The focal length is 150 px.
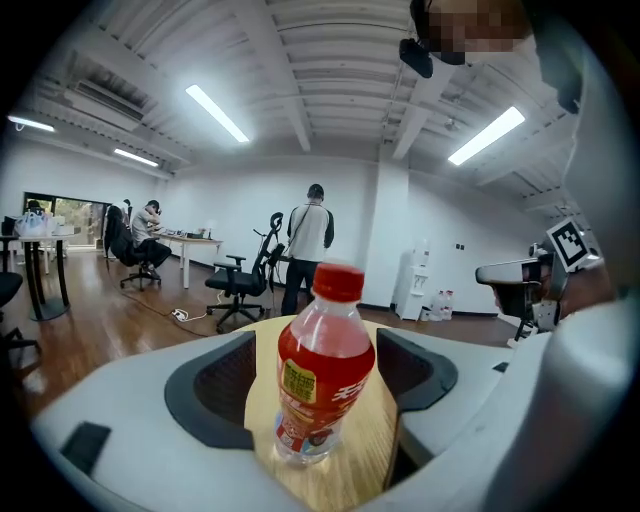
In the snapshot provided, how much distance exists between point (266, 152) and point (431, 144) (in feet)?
10.039

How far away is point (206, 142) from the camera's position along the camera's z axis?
2546 mm

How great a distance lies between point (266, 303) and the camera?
2.047 m

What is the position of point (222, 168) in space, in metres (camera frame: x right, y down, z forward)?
(-2.223, -2.001, 2.848)

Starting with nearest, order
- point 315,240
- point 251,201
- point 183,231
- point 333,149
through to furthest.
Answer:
point 315,240
point 183,231
point 333,149
point 251,201

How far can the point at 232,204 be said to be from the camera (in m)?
2.870

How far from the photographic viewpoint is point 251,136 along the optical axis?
248.0cm

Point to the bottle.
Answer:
[325, 371]

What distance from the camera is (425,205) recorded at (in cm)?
230.7

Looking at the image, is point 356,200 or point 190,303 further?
point 356,200

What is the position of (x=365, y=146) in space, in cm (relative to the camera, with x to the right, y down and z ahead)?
(82.2, -195.6, 231.1)

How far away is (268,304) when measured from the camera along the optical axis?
2.030 m

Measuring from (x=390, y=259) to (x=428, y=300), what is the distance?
1157mm

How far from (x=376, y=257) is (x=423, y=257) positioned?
2.463 feet

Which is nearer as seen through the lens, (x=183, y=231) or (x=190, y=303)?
(x=190, y=303)

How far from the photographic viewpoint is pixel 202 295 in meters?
1.805

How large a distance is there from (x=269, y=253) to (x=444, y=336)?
2.594 metres

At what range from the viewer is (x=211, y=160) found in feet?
9.468
